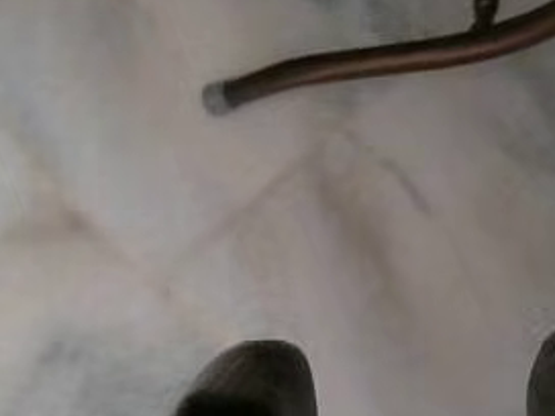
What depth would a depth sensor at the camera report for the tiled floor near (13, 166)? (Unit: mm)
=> 718
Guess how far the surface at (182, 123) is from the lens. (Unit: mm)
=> 725
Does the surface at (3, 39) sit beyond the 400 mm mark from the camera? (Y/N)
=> Y
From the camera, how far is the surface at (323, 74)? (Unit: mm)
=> 627
